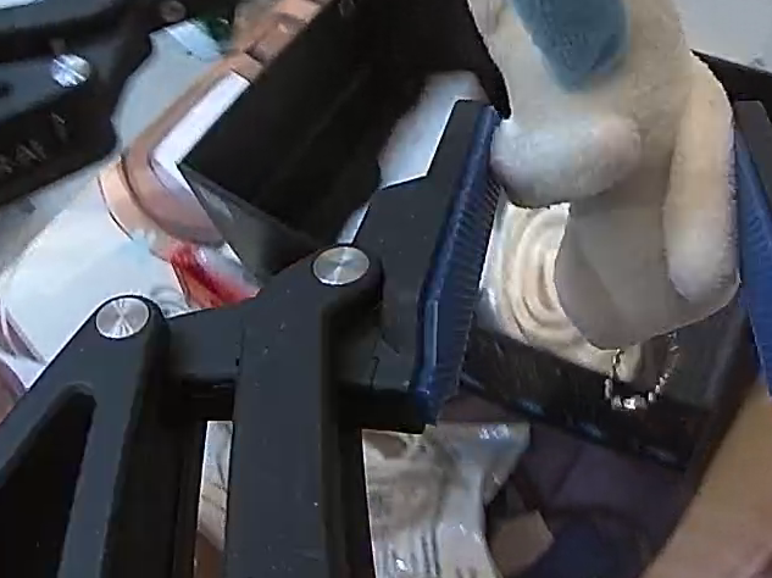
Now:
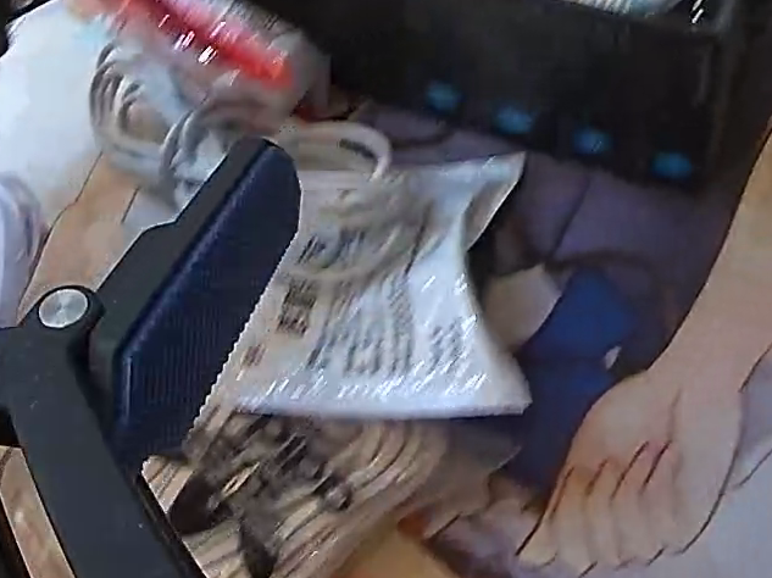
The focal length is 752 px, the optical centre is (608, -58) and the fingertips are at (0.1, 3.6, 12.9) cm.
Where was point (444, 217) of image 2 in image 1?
[464, 478]
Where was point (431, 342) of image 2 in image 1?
out of view
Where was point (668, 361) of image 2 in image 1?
out of view
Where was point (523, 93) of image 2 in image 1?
[535, 393]
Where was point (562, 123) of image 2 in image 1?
[567, 415]
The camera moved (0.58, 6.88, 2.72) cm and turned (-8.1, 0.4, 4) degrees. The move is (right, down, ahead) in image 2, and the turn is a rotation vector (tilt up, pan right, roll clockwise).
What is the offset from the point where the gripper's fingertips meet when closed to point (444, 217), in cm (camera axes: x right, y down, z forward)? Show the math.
Same point in image 1: (464, 478)
Lens distortion: too large to triangulate
Depth ≈ 17.0 cm
Right of the camera ≈ -4.0 cm
Down from the camera ≈ 6.7 cm
Offset = (right, down, depth) − fingertips = (-4.0, 6.7, 17.0) − (0.1, 3.6, 12.9) = (-4.1, 3.1, 4.1) cm
Between the fingers? no
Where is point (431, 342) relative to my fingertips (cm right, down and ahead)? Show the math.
Same point in image 1: out of view, so can't triangulate
Depth ≈ 13.7 cm
Right of the camera ≈ -3.7 cm
Down from the camera ≈ 8.3 cm
Offset = (right, down, depth) − fingertips = (-3.7, 8.3, 13.7) − (0.1, 3.6, 12.9) = (-3.8, 4.7, 0.8) cm
Between the fingers? no
